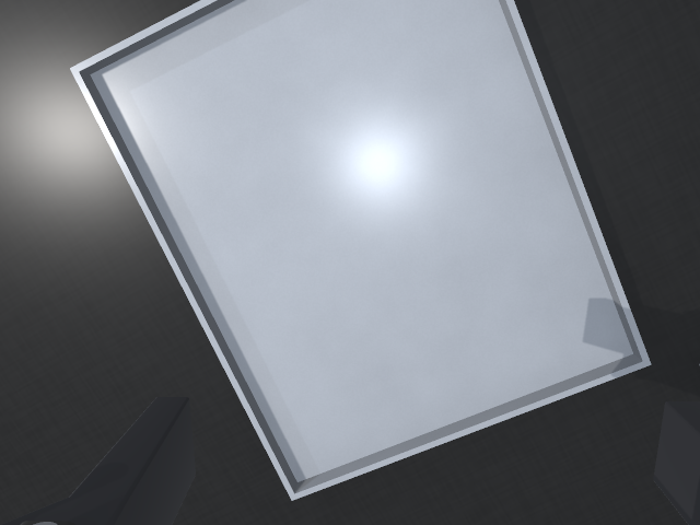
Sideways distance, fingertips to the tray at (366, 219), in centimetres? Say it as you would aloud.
One centimetre to the left
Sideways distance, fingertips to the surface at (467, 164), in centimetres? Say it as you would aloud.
Three centimetres to the right
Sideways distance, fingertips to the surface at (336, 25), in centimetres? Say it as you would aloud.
Two centimetres to the left
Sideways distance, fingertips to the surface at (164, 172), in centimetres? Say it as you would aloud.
Nine centimetres to the left
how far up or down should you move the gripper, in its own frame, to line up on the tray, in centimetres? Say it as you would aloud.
One centimetre up
